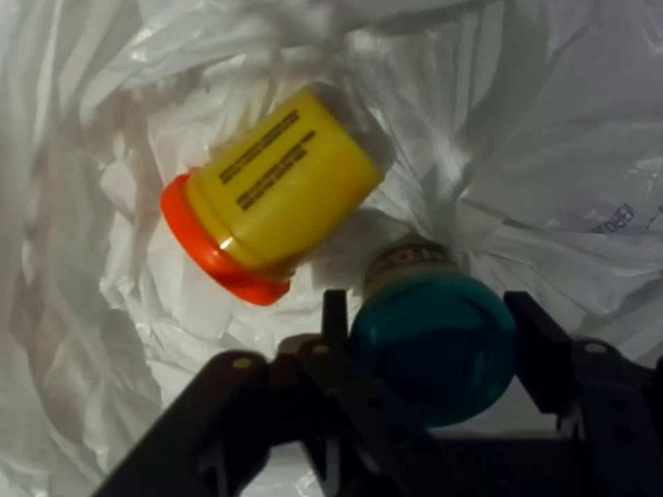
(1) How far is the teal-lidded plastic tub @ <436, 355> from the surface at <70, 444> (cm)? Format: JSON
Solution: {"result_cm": 12}
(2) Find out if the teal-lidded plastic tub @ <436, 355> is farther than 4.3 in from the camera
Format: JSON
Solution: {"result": true}
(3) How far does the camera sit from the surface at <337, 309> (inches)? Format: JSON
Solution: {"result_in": 6}
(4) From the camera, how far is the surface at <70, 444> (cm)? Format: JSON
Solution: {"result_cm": 17}
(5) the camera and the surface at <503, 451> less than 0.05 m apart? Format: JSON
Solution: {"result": false}
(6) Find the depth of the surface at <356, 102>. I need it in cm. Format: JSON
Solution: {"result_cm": 16}
